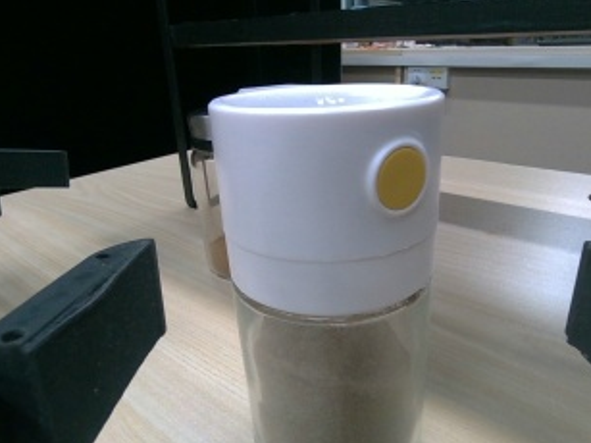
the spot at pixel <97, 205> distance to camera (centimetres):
45.6
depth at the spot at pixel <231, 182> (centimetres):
9.4
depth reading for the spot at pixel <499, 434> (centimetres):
17.2
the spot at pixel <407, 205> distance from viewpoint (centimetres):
8.8
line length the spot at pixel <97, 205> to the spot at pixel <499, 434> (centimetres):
42.5
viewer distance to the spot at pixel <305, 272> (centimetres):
9.2
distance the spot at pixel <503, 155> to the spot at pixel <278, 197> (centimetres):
175.5
